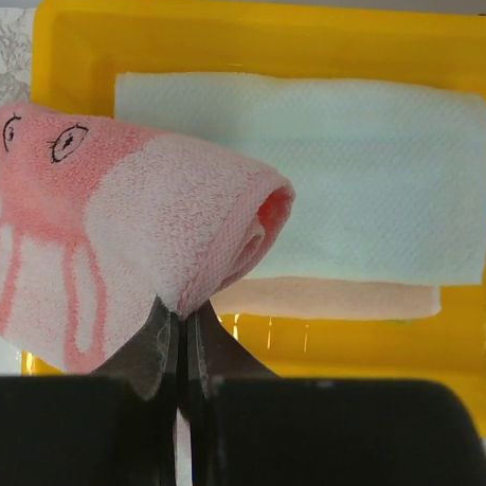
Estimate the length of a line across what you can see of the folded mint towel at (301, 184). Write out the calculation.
Actual span ≈ 12.6 cm
Endpoints: (297, 276), (306, 80)
Span in pixels = sqrt((306 - 297)^2 + (276 - 80)^2) = 196 px
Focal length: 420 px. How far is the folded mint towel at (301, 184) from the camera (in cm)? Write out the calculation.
Distance = focal length * actual span / span in pixels = 420 * 12.6 / 196 = 27.0 cm
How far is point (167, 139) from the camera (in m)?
0.152
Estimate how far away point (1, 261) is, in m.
0.233
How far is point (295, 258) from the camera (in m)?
0.266
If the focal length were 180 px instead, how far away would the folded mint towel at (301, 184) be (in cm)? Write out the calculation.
Distance = focal length * actual span / span in pixels = 180 * 12.6 / 196 = 11.6 cm
